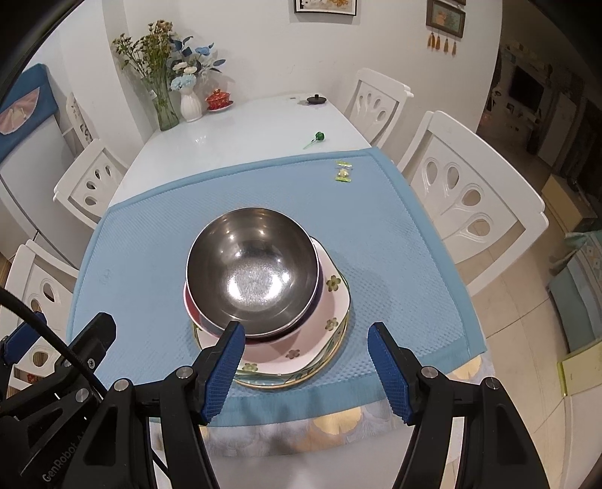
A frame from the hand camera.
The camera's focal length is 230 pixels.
From where the picture was taken, pixel (x=226, y=160) is about 0.53 m away.
From where the picture was taken, pixel (x=152, y=384) is about 0.07 m away.
From where the picture was taken, pixel (x=348, y=261) is about 0.34 m away.
